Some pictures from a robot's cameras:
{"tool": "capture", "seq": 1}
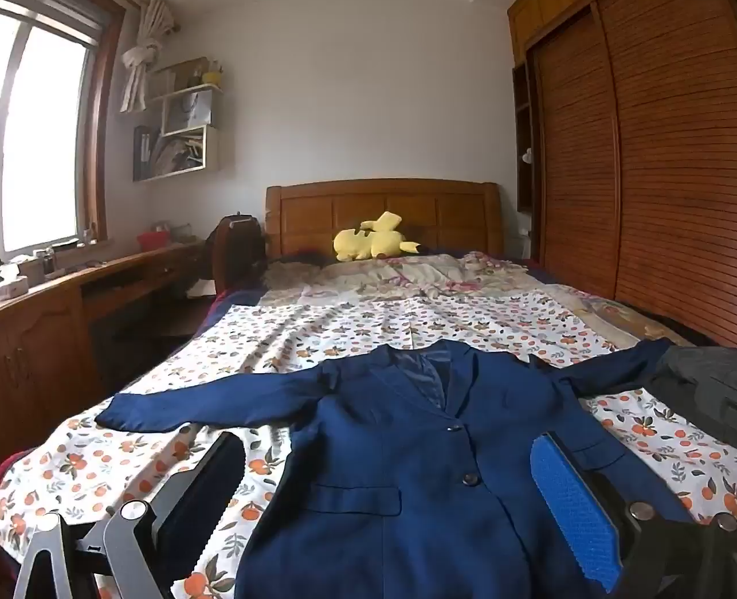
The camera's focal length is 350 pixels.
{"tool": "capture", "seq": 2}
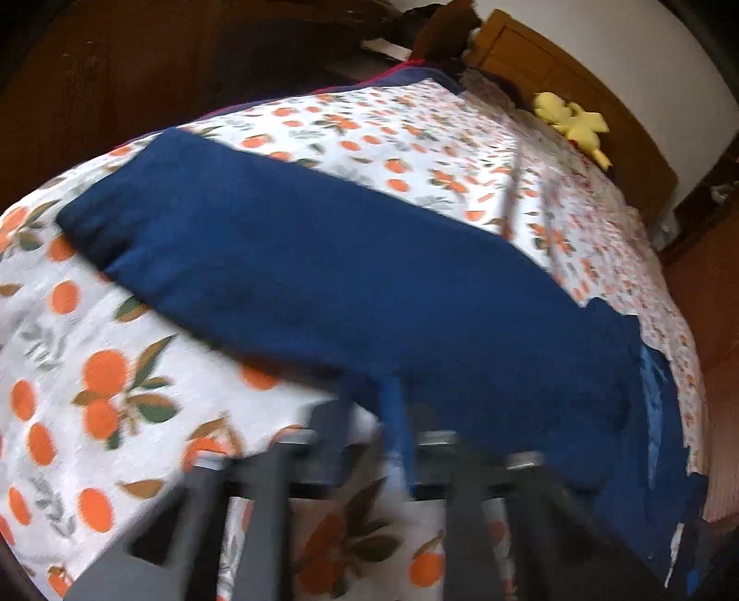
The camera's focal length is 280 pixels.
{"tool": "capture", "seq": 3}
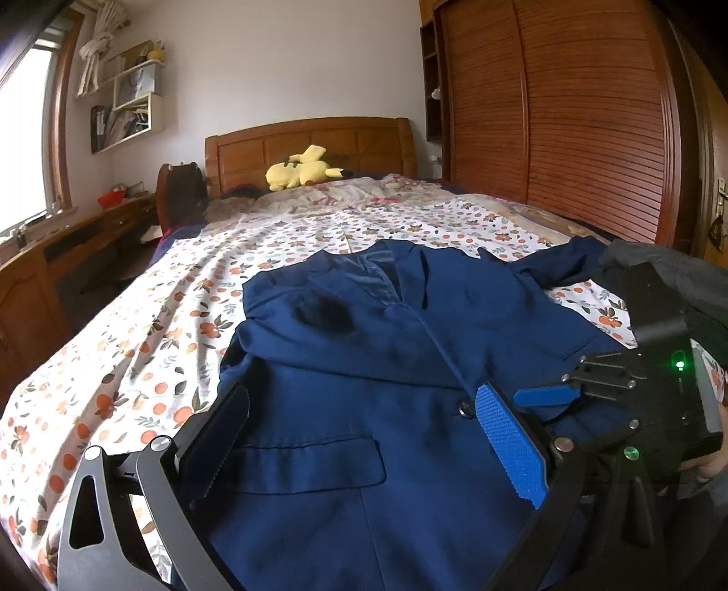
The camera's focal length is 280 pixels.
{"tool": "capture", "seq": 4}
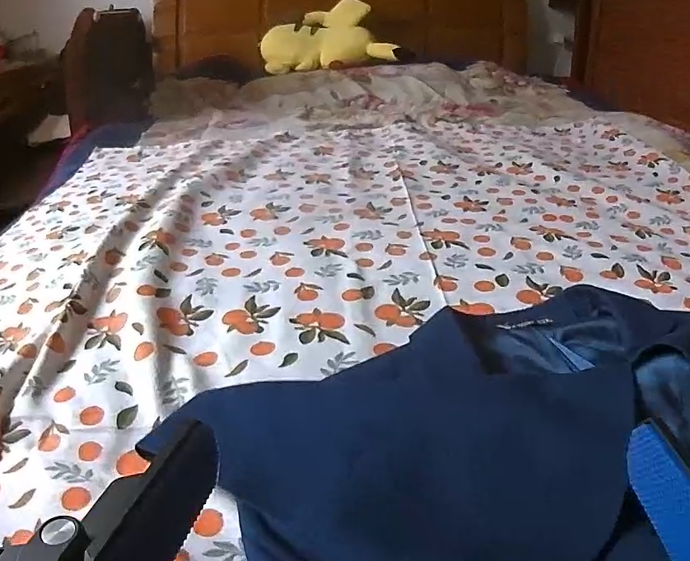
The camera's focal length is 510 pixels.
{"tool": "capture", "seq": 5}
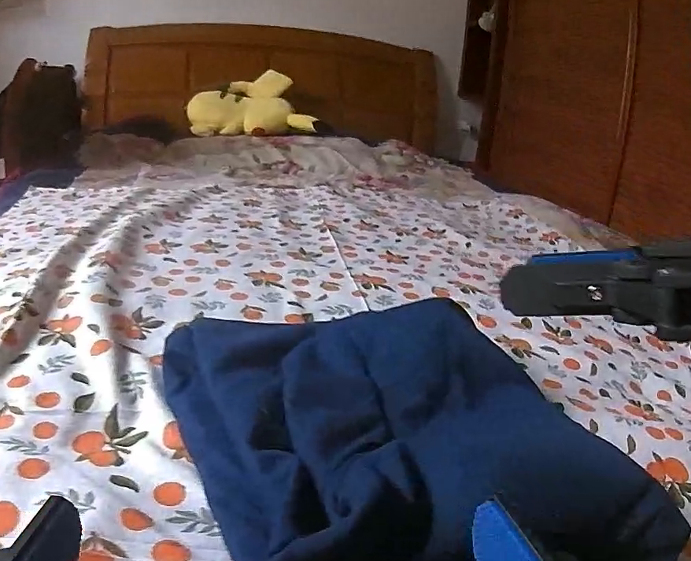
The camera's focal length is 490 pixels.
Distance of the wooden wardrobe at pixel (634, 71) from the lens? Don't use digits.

forty-three inches

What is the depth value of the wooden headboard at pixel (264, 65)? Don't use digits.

seventy-three inches

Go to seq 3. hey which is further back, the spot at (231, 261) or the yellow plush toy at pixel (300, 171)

the yellow plush toy at pixel (300, 171)

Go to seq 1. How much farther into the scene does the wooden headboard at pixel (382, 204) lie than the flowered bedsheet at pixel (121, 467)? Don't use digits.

sixty-eight inches

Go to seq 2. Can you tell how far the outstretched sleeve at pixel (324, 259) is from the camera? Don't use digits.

six inches

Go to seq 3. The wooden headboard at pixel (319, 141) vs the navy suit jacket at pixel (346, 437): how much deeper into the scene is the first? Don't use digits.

fifty-six inches

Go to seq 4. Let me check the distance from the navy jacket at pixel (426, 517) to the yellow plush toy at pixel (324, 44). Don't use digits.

sixty-six inches

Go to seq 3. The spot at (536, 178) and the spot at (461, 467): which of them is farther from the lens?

the spot at (536, 178)

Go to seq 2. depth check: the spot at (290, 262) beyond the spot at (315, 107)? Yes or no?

no

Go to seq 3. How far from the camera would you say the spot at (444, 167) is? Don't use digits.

sixty-four inches

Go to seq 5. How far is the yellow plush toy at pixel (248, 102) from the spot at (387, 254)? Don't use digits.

forty-eight inches

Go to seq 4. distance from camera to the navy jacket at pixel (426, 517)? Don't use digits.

nine inches

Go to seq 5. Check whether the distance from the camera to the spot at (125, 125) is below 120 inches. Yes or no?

yes

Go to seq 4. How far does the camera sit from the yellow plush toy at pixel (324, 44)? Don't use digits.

sixty-four inches

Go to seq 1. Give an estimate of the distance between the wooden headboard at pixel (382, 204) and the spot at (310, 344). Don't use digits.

fifty-six inches

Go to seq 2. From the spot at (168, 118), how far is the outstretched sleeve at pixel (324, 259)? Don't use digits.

thirty inches

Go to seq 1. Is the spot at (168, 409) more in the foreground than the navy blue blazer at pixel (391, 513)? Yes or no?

no

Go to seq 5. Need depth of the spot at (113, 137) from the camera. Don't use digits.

fifty-nine inches

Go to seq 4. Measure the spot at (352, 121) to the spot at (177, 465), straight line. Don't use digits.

forty-six inches

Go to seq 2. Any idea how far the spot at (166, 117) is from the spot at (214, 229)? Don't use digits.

twenty-eight inches

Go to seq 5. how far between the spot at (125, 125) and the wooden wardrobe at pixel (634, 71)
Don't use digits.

sixty-seven inches

